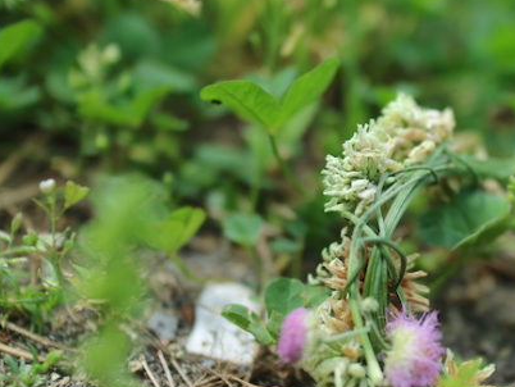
point (490, 180) distance from lens = 23 cm
spatial distance point (345, 367) to the wilted flower head at pixel (383, 151) = 4 cm
lens-to-point (345, 367) distance = 18 cm
depth to the broad green leaf at pixel (267, 103) = 21 cm
